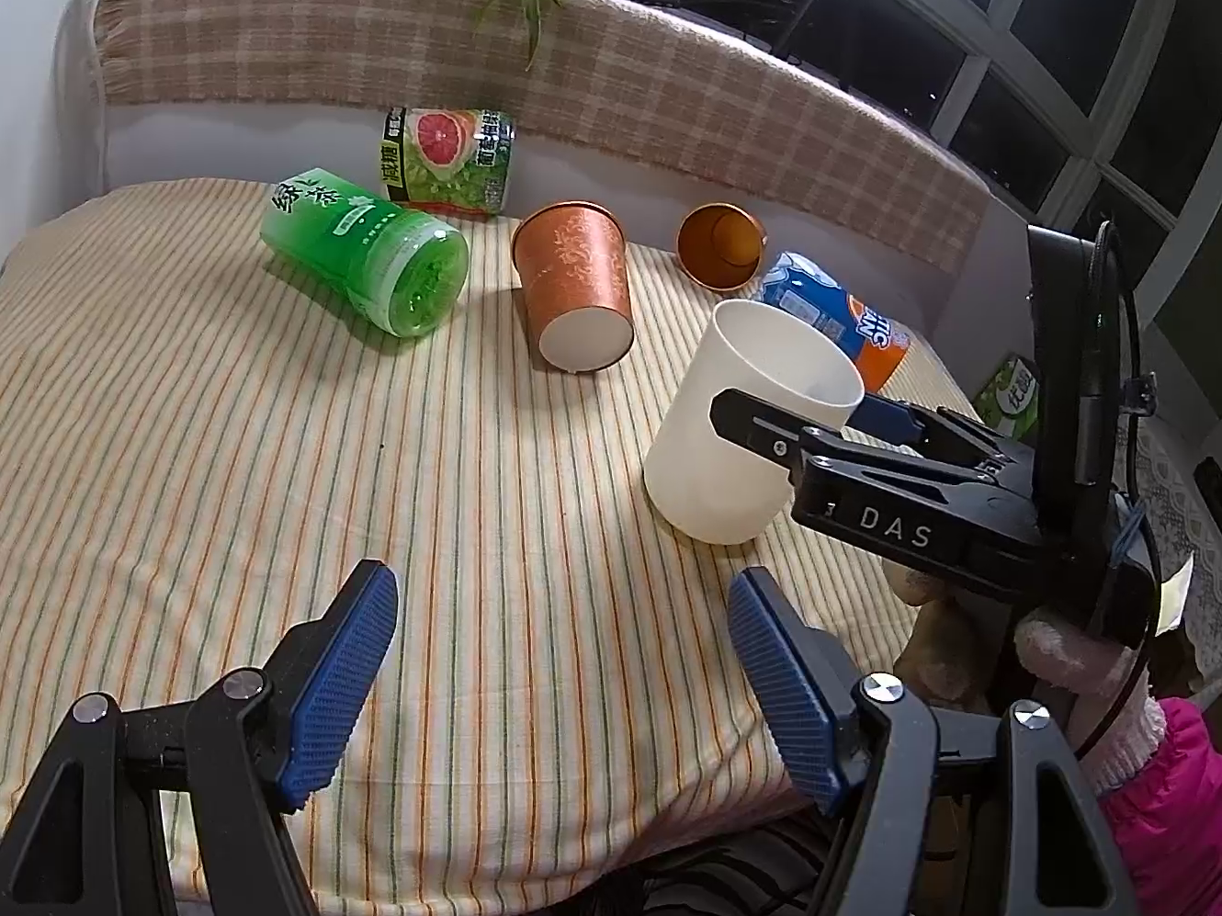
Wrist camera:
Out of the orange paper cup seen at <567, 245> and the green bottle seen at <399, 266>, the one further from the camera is the orange paper cup.
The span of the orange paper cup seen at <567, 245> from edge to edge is 2.2 inches.
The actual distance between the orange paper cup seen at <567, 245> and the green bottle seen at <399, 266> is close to 3.7 inches.
